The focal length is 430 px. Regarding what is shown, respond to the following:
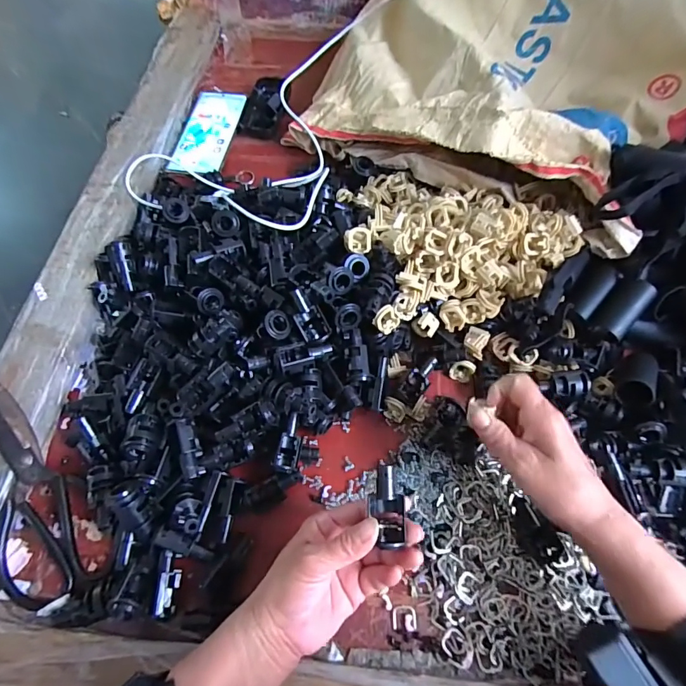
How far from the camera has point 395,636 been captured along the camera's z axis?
34.1 cm

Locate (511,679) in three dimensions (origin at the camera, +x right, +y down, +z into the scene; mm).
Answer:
(127, 254, 323)

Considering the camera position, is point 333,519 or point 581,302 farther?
point 581,302

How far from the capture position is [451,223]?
442mm

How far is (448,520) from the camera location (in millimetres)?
370

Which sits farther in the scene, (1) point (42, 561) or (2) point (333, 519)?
(1) point (42, 561)

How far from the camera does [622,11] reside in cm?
46.4

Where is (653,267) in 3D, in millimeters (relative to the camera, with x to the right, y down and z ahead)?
(323, -79, 446)

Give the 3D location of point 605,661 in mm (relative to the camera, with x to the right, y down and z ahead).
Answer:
(161, 195, 263)

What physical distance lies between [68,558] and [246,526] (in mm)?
150

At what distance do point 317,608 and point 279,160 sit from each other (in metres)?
0.53

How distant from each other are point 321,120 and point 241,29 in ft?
1.12

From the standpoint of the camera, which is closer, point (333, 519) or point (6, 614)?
point (333, 519)

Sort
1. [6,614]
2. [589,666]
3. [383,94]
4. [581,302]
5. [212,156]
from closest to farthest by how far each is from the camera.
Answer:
[589,666], [6,614], [581,302], [383,94], [212,156]

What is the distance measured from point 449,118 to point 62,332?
0.46 metres

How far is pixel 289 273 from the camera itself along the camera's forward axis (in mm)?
411

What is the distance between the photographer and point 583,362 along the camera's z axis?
421 millimetres

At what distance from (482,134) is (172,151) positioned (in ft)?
1.35

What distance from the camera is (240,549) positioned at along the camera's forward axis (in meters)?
0.36

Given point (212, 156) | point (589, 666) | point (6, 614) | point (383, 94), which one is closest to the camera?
point (589, 666)

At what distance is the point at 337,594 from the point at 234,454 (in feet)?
0.49

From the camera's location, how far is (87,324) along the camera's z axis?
453 mm

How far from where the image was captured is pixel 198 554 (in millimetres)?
352
